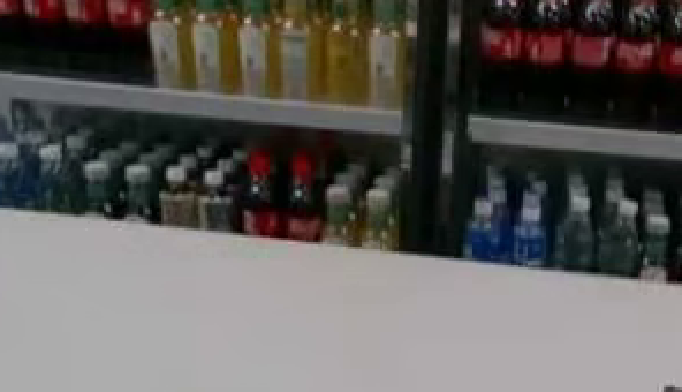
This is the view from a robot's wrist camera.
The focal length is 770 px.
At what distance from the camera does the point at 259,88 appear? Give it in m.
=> 1.340 m.
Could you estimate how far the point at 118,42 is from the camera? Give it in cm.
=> 139.3 cm.
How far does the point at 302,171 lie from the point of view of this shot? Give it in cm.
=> 136.9 cm.
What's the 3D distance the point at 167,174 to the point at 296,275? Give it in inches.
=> 36.3 in.
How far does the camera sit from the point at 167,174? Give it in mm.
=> 1430 mm.
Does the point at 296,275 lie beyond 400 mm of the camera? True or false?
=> True.
